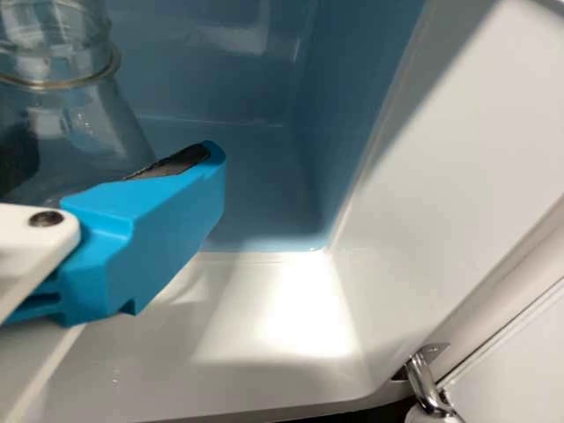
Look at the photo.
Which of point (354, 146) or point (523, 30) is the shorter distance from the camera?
The nearer one is point (523, 30).
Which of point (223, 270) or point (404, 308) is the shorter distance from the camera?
The nearer one is point (404, 308).
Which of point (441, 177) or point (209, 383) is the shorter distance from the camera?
The nearer one is point (441, 177).
